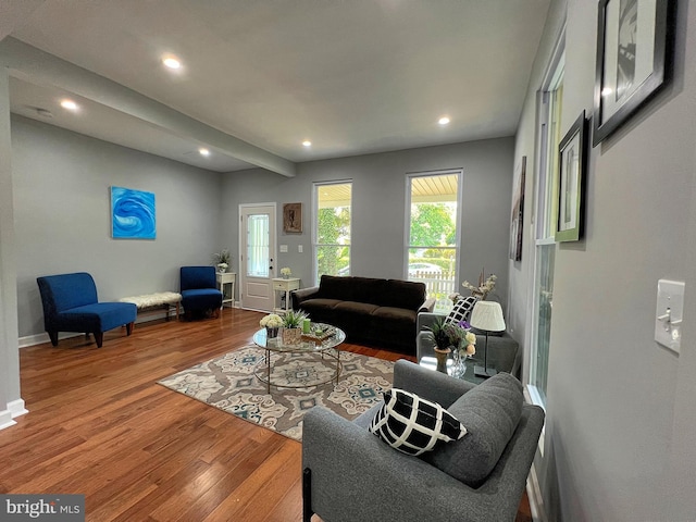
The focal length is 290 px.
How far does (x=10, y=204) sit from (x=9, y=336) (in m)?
0.97

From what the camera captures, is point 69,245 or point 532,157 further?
point 69,245

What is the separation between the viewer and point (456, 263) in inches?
166

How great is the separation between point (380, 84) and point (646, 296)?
2662 millimetres

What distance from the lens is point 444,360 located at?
73.7 inches

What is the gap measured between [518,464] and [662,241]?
2.72ft

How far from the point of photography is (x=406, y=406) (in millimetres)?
964

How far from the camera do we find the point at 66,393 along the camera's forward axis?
2482 mm

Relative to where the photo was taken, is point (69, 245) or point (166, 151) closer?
point (69, 245)

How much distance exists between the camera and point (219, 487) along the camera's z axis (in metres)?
1.58

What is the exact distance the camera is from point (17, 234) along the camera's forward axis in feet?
11.3

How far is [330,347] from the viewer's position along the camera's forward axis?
2.62 m

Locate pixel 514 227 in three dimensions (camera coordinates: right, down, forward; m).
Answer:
(1.68, -0.33, 2.88)

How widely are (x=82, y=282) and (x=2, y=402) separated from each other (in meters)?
2.20

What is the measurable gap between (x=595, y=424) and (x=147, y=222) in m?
5.72

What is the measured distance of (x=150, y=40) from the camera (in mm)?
2086

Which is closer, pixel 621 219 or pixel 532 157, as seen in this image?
pixel 621 219

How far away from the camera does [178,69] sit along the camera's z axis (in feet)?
7.93

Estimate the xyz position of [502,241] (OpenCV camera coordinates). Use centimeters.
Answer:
(212, -26, 391)

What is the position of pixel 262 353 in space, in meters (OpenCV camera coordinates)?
(-1.03, 1.13, 3.46)

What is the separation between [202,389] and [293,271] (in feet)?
9.99

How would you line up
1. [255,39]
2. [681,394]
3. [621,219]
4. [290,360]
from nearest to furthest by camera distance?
[681,394] < [621,219] < [255,39] < [290,360]

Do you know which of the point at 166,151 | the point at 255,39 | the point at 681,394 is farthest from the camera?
the point at 166,151
